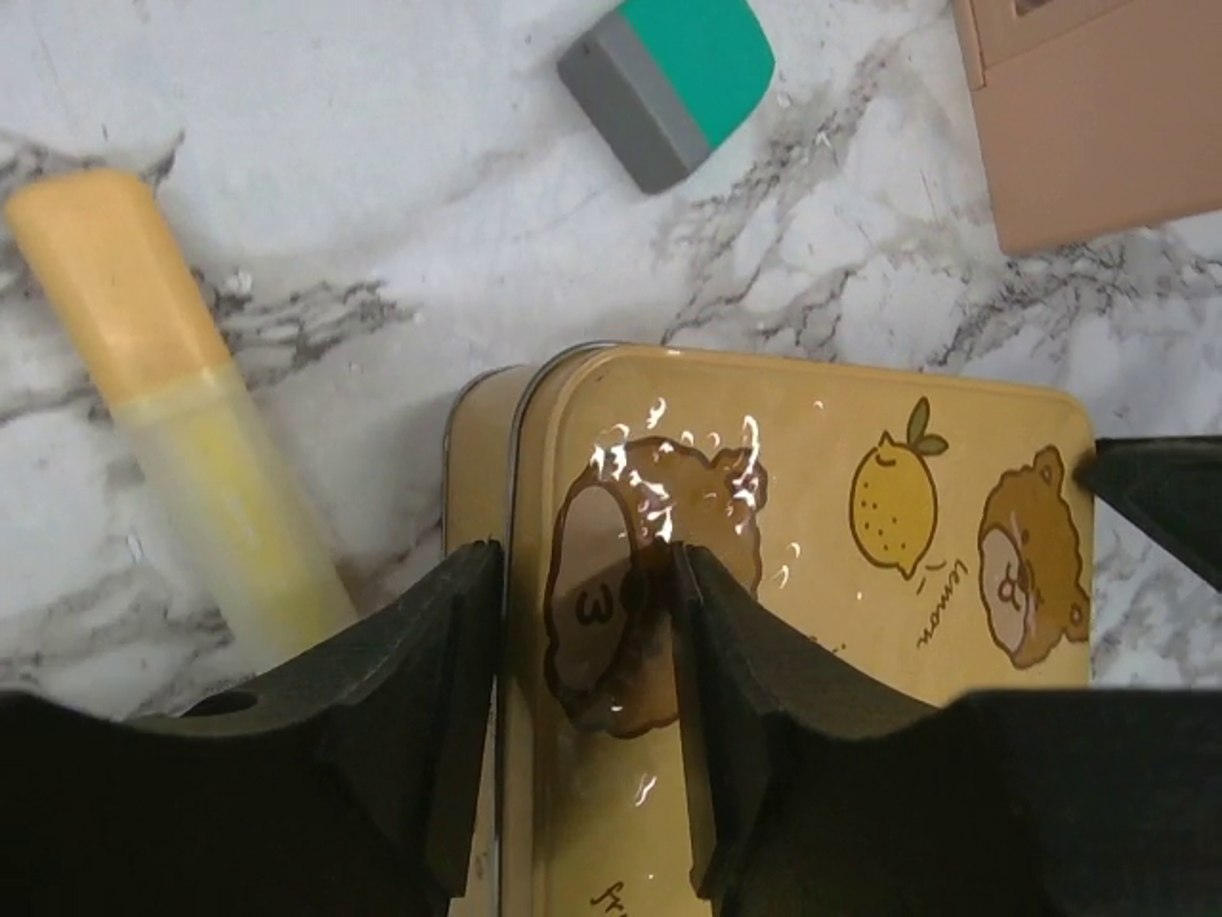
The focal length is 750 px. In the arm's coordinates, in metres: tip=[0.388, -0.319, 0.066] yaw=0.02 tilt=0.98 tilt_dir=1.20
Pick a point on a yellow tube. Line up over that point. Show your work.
Yellow tube: at (90, 230)
Going straight down, the gripper lands at: (583, 562)
Error right in the image ~ -0.084 m
Error up in the image ~ 0.062 m
Image right, in the arm's axes = (cos(yaw), sin(yaw)) = (cos(0.02), sin(0.02)) = (1.000, 0.020)
Image up, in the arm's axes = (-sin(yaw), cos(yaw)) = (-0.020, 1.000)
Move = error right * image right + error up * image up = -0.084 * (1.000, 0.020) + 0.062 * (-0.020, 1.000) = (-0.085, 0.060) m
Goal = tip + move = (0.388, -0.319) + (-0.085, 0.060) = (0.303, -0.259) m
Distance to move = sqrt((-0.085)**2 + 0.060**2) = 0.104 m
Lined up already (within 0.02 m)? 0.104 >= 0.02, so no
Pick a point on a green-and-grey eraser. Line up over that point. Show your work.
Green-and-grey eraser: at (669, 75)
Going straight down, the gripper lands at: (583, 562)
Error right in the image ~ 0.037 m
Error up in the image ~ 0.118 m
Image right, in the arm's axes = (cos(yaw), sin(yaw)) = (cos(0.02), sin(0.02)) = (1.000, 0.020)
Image up, in the arm's axes = (-sin(yaw), cos(yaw)) = (-0.020, 1.000)
Move = error right * image right + error up * image up = 0.037 * (1.000, 0.020) + 0.118 * (-0.020, 1.000) = (0.035, 0.119) m
Goal = tip + move = (0.388, -0.319) + (0.035, 0.119) = (0.423, -0.200) m
Distance to move = sqrt(0.035**2 + 0.119**2) = 0.124 m
Lined up already (within 0.02 m)? 0.124 >= 0.02, so no
